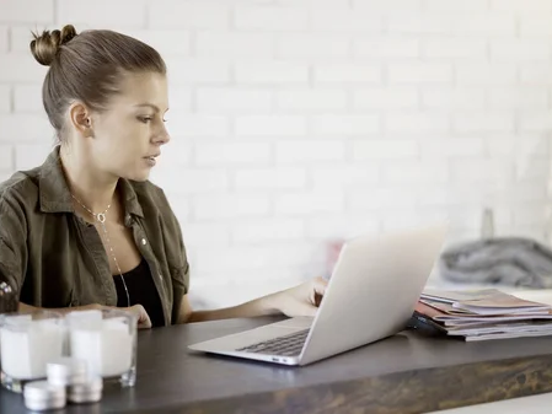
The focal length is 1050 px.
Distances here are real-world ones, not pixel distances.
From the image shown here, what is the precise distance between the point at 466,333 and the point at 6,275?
0.88 metres

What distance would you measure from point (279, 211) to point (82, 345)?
6.61 feet

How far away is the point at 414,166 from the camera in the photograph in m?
3.78

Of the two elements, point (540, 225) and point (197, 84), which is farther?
point (540, 225)

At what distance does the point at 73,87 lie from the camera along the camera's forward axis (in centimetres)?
239

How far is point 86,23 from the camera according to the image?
10.3 ft

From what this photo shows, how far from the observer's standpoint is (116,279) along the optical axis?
2.44 m

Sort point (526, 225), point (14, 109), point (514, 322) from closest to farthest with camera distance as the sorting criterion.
point (514, 322)
point (14, 109)
point (526, 225)

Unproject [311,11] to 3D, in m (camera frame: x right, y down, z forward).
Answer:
(0.12, -0.65, 3.51)

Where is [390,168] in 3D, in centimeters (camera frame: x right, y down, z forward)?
(41, -14, 373)

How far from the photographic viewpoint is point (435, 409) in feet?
5.97

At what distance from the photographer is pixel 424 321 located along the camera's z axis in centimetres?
212

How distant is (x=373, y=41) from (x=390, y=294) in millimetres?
1847

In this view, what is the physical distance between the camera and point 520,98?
3.98 m

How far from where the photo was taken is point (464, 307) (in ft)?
6.96

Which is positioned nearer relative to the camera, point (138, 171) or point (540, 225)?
point (138, 171)

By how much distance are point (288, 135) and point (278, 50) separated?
0.93ft

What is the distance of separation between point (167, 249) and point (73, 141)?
0.38 meters

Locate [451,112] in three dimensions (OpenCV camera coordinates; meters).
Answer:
(0.64, -0.34, 3.83)

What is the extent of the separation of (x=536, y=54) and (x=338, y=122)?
0.91 m

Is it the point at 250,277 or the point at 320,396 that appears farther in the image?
the point at 250,277

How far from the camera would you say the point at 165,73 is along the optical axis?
2.43 metres

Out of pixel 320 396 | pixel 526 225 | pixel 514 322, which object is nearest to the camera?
pixel 320 396
